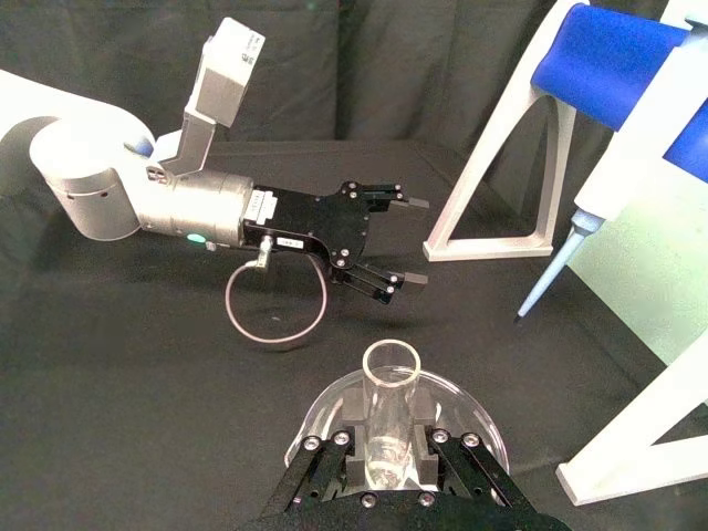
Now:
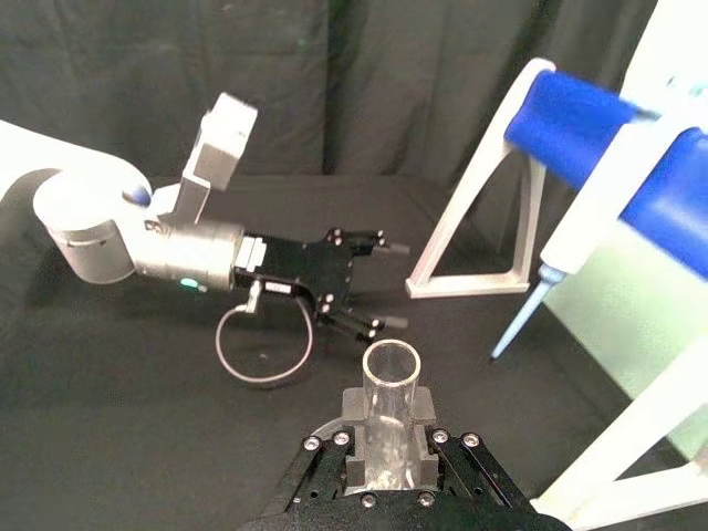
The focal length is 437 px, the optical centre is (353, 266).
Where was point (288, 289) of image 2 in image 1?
[300, 244]
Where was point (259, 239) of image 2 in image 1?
[269, 192]
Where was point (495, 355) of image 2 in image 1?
[518, 317]
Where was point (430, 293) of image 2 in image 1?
[449, 257]
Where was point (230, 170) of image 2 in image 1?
[236, 103]
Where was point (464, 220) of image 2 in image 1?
[483, 181]
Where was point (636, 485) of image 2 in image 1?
[671, 451]
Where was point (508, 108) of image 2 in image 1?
[535, 52]
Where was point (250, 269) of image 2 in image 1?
[260, 222]
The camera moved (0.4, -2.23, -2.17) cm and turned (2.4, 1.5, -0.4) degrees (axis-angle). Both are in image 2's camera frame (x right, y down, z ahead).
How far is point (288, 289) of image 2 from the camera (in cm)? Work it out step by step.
In image 1: (300, 244)
Lens distortion: small
Without the rotation = (300, 244) rotated by (-2.4, -1.5, 0.4) degrees = (289, 262)
Disparity in y = 262 − 289 = -27 px
Pixels from centre = 262 − 266 = -4 px
Depth = (focal length × move down − pixels from centre × move ahead) ÷ disparity = (437 × (-2.23) − (-4) × (-2.17)) ÷ (-27) = (-974.51 − 8.68) ÷ (-27) = -983.19 ÷ (-27) = 36.4 cm
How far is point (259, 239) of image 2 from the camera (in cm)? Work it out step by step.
In image 1: (269, 192)
Lens distortion: small
Without the rotation = (269, 192) rotated by (-2.4, -1.5, 0.4) degrees = (258, 210)
Disparity in y = 210 − 239 = -29 px
Pixels from centre = 210 − 266 = -56 px
Depth = (focal length × move down − pixels from centre × move ahead) ÷ disparity = (437 × (-2.23) − (-56) × (-2.17)) ÷ (-29) = (-974.51 − 121.52) ÷ (-29) = -1096.03 ÷ (-29) = 37.8 cm
